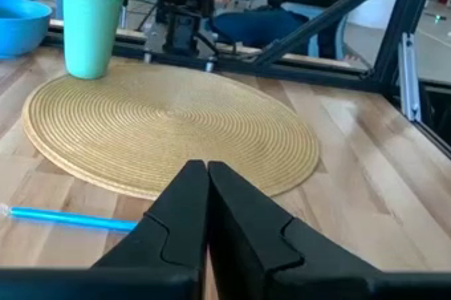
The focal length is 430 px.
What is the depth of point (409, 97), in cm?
65.4
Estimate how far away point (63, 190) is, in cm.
39.0
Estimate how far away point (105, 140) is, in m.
0.48
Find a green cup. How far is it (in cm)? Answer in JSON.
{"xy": [92, 0], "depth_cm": 57.9}
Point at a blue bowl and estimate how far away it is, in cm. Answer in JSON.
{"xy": [0, 21], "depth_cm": 62.2}
